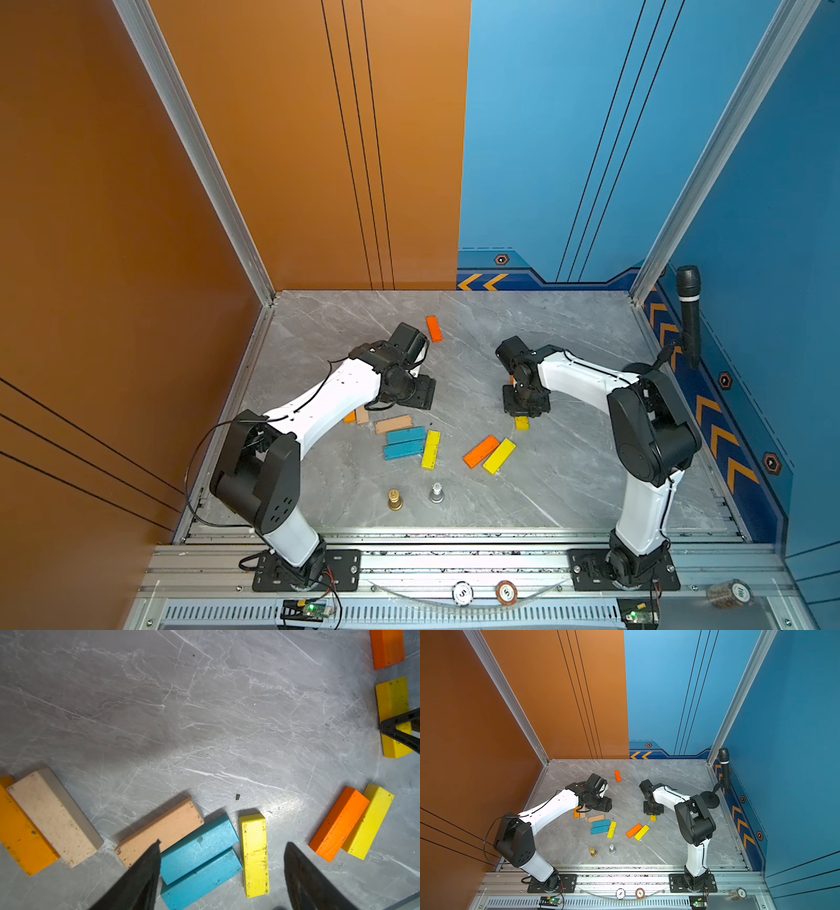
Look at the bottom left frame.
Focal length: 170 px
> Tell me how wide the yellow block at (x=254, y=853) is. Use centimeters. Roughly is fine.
3
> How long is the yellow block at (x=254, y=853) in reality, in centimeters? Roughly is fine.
9
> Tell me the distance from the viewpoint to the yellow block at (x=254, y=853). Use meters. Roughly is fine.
0.20
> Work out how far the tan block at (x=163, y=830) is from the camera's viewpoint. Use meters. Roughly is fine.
0.17
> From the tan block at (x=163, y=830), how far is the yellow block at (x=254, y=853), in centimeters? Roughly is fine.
11
